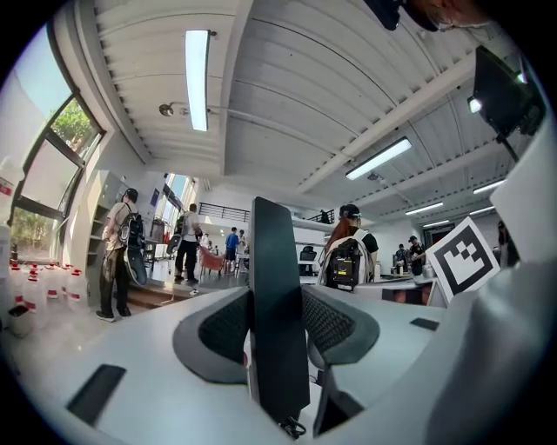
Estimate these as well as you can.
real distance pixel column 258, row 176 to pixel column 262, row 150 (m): 0.85
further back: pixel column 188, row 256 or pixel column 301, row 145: pixel column 188, row 256
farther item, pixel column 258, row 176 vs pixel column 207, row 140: pixel column 258, row 176
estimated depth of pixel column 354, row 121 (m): 1.36
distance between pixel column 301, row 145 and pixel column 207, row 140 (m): 1.65
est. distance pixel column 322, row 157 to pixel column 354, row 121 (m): 0.89
